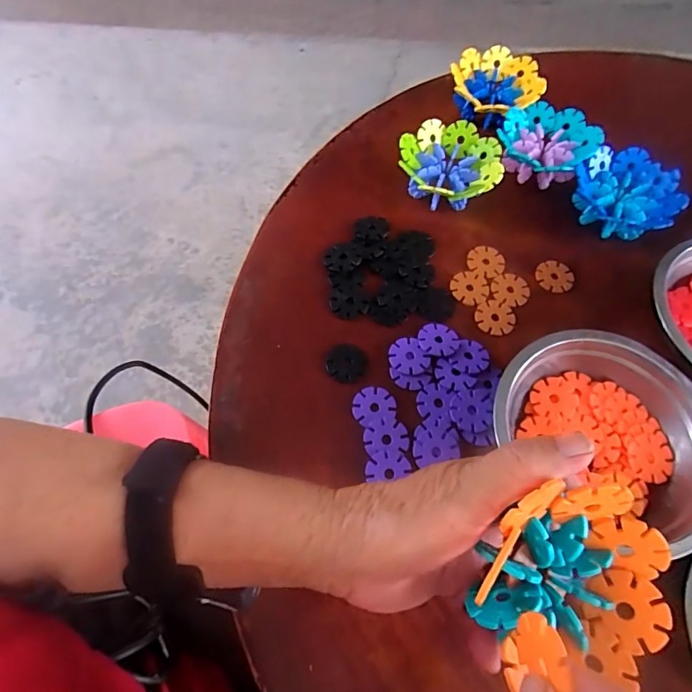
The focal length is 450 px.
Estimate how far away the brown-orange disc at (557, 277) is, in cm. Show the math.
Edges: (534, 277), (574, 277)
True size: about 3.5 cm
Apparent size = 574 - 534 = 40 px
Depth = focal length * true size / apparent size = 450 * 3.5 / 40 = 39.4 cm
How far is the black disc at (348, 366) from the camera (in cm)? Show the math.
Edges: (323, 363), (368, 363)
True size: about 3.4 cm
Apparent size = 368 - 323 = 45 px
Depth = focal length * true size / apparent size = 450 * 3.4 / 45 = 34.0 cm
